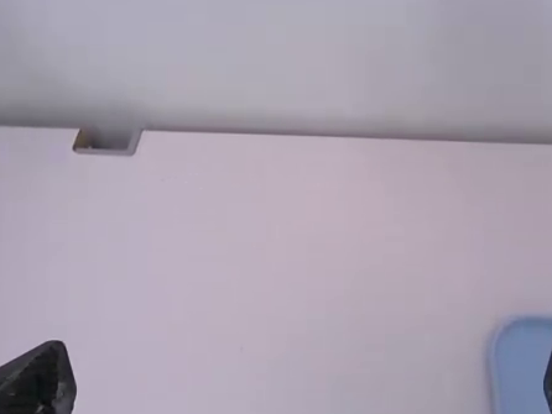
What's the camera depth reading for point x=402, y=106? 45.7 cm
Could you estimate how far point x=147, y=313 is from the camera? 39.5 cm
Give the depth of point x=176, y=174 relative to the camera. 46.3 cm
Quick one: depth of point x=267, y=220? 42.9 cm
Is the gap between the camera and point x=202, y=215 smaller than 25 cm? no
